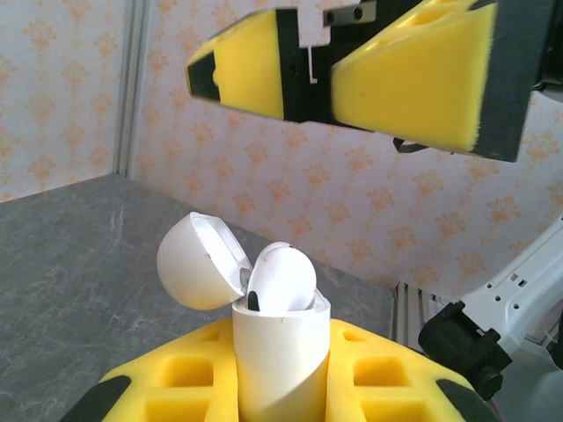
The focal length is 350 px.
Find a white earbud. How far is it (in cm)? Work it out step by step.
Position in the image: (282, 285)
Endpoints: (252, 273), (314, 289)
Apparent size = √((314 − 252)² + (289 − 273)²) = 64 px
Physical size ≈ 1.4 cm
Distance from the camera = focal length × physical size ÷ apparent size = 350 × 1.4 ÷ 64 = 7.7 cm
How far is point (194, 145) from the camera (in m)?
0.813
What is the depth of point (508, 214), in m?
0.635
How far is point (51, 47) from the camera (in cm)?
62.2
